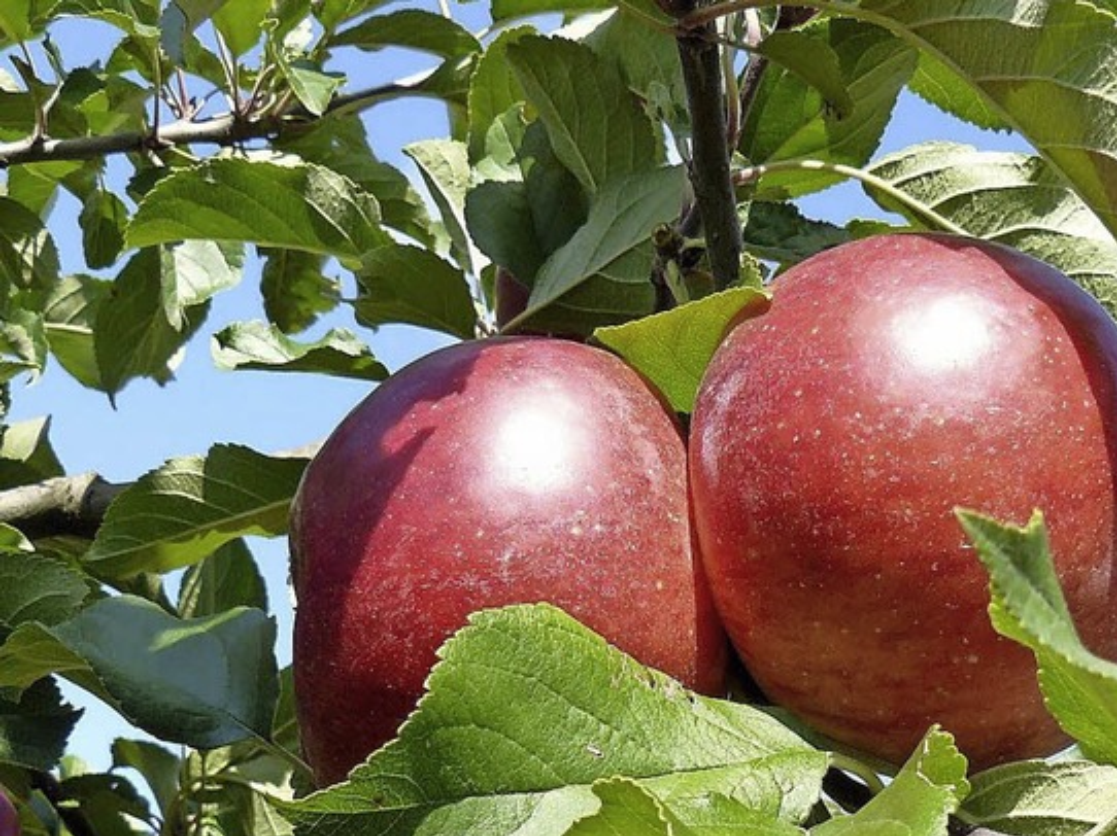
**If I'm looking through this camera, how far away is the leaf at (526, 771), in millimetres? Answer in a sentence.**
It's about 352 millimetres away.

